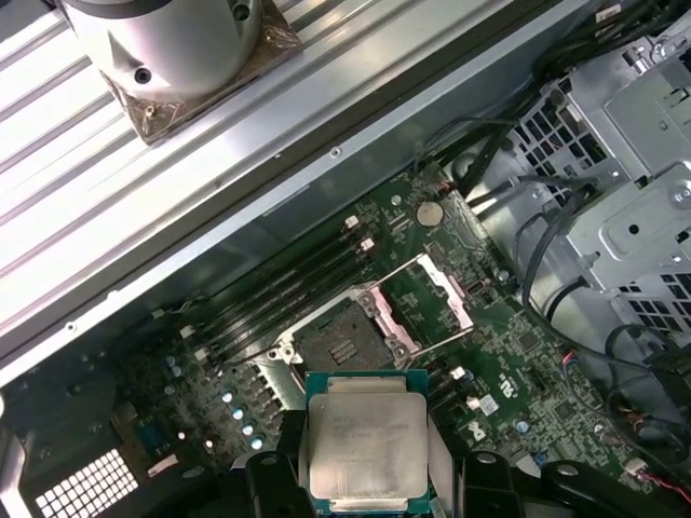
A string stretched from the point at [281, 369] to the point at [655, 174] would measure eleven inches.
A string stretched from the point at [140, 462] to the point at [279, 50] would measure thirteen inches.
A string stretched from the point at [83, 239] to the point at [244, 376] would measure seven inches.
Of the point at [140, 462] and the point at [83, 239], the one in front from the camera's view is the point at [140, 462].
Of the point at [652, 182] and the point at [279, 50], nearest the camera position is the point at [652, 182].
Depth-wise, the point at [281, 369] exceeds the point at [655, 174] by three inches.
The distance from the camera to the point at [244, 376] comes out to thirteen inches.
